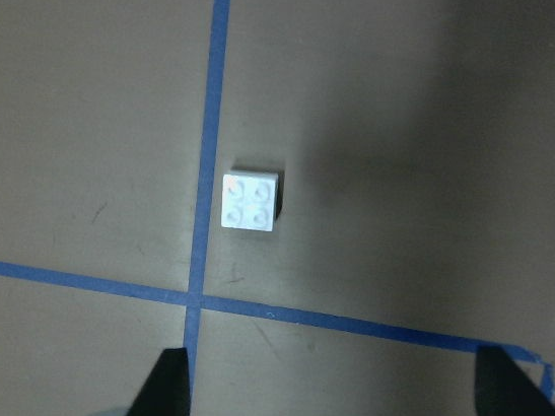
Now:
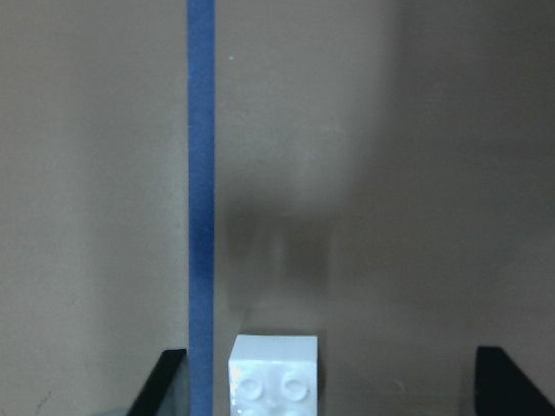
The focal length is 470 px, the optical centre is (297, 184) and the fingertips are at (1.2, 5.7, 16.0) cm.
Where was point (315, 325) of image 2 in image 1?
[277, 167]
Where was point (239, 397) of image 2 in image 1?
[228, 198]
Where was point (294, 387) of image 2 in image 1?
[261, 194]
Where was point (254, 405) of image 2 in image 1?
[236, 205]
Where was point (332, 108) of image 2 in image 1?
[300, 28]
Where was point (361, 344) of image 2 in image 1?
[305, 182]
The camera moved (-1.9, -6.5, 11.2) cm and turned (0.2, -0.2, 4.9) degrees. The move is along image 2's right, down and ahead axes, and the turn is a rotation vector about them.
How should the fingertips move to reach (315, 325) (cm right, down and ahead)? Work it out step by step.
In image 1: (277, 167)
Lens distortion: small
Without the rotation = (277, 167) rotated by (-0.2, 0.2, -4.9) degrees = (277, 170)
Shift in y = 170 - 325 = -155 px
Pixels from centre = 170 - 184 = -14 px
Depth = (focal length · move down - pixels from centre · move ahead) / shift = (470 · (-6.5) - (-14) · 11.2) / (-155) = (-3055 - (-156.8)) / (-155) = -2898.2 / (-155) = 18.7 cm
Right of the camera = (x - centre x) · depth / focal length = (315 - 297) · 18.7 / 470 = 0.7 cm
Down from the camera = (y - centre y) · depth / focal length = (325 - 184) · 18.7 / 470 = 5.6 cm
From the fingertips = (right, down, depth) - fingertips = (0.7, 5.6, 18.7) - (1.2, 5.7, 16.0) = (-0.5, -0.1, 2.7) cm
Between the fingers? no
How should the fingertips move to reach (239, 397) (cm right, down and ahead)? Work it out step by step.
In image 1: (228, 198)
Lens distortion: small
Without the rotation = (228, 198) rotated by (-0.2, 0.2, -4.9) degrees = (231, 205)
Shift in y = 205 - 397 = -192 px
Pixels from centre = 205 - 184 = 21 px
Depth = (focal length · move down - pixels from centre · move ahead) / shift = (470 · (-6.5) - 21 · 11.2) / (-192) = (-3055 - 235.2) / (-192) = -3290.2 / (-192) = 17.1 cm
Right of the camera = (x - centre x) · depth / focal length = (239 - 297) · 17.1 / 470 = -2.1 cm
Down from the camera = (y - centre y) · depth / focal length = (397 - 184) · 17.1 / 470 = 7.7 cm
From the fingertips = (right, down, depth) - fingertips = (-2.1, 7.7, 17.1) - (1.2, 5.7, 16.0) = (-3.3, 2.0, 1.1) cm
Between the fingers? no
